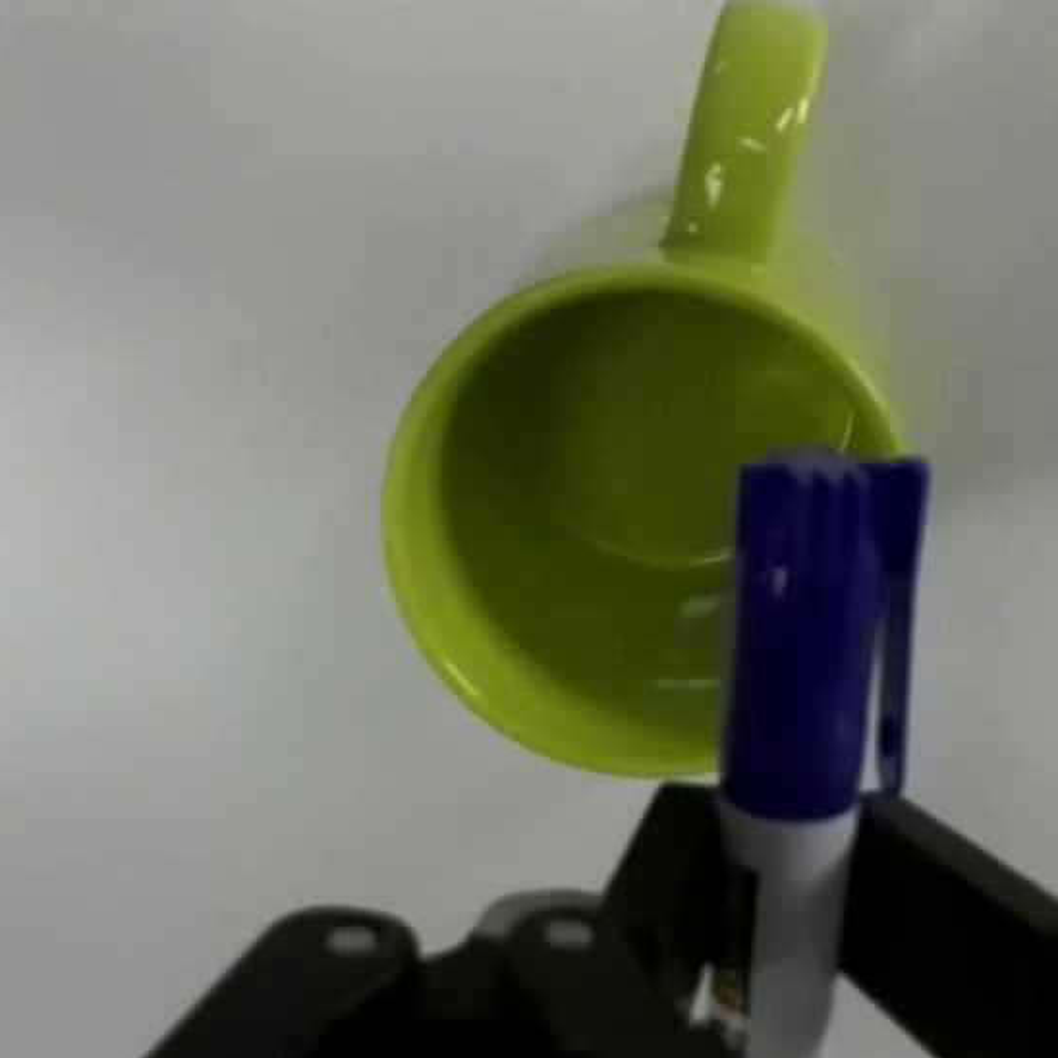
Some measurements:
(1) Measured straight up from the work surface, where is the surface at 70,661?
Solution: 0.000 meters
